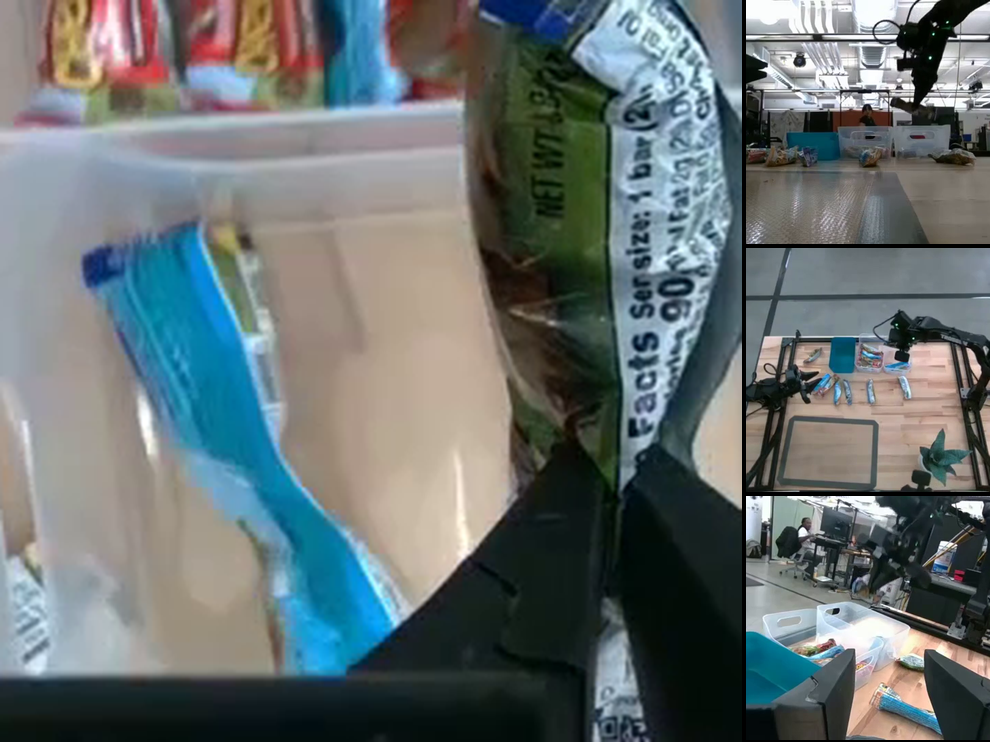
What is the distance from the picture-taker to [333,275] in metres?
0.248

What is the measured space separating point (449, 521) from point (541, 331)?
16.5 cm

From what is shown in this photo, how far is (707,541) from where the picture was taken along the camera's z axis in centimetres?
7.5

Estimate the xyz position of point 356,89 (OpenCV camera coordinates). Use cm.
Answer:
(-0.3, -6.6, 21.6)

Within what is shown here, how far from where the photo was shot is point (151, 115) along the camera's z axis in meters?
0.222

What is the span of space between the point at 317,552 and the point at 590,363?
5.70 inches

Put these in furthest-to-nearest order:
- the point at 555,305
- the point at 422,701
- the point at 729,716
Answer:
the point at 555,305 > the point at 729,716 > the point at 422,701

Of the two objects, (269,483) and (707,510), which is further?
(269,483)

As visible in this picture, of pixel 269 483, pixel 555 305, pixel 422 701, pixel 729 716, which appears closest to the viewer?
pixel 422 701

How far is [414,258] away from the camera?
249 millimetres

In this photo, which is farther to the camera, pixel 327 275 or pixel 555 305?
pixel 327 275

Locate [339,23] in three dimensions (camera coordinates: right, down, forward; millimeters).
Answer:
(-7, -82, 216)

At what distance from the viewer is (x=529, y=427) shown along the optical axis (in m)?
0.102

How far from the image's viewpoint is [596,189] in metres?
0.084

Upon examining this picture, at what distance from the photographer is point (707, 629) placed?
0.067 meters

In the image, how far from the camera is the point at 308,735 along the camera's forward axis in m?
0.037

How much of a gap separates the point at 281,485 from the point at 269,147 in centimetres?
8.4

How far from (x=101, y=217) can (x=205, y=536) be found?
86 millimetres

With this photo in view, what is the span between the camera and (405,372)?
9.83 inches

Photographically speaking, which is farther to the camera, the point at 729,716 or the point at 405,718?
the point at 729,716

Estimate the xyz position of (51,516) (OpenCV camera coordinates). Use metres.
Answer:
(-0.078, 0.036, 0.247)

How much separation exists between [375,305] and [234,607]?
0.287 ft

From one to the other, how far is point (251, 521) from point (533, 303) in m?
0.147
